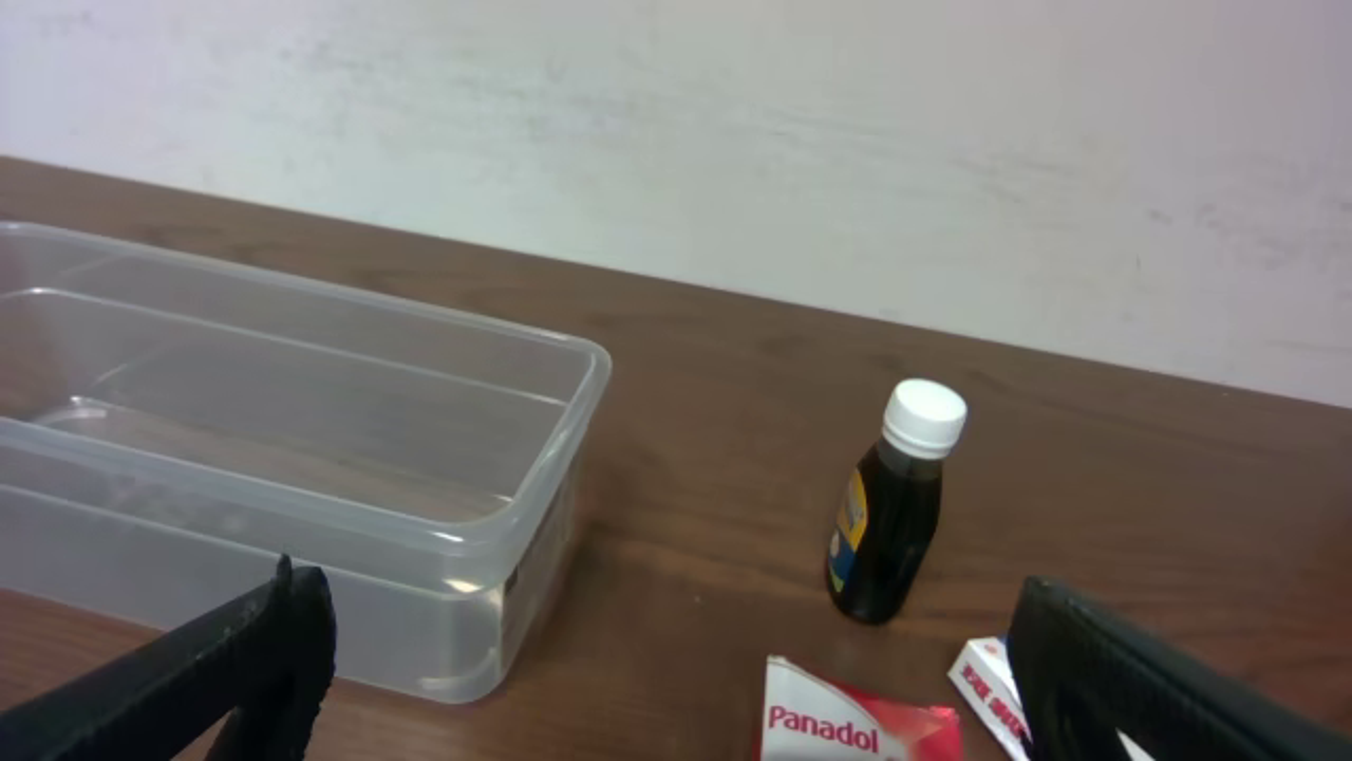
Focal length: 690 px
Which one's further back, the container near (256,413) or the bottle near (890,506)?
For the container near (256,413) versus the bottle near (890,506), the deeper object is the container.
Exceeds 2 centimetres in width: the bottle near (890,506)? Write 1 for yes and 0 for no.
1
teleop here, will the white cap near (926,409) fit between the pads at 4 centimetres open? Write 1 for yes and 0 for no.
1
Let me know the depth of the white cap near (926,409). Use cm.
The white cap near (926,409) appears at a camera distance of 27.1 centimetres.
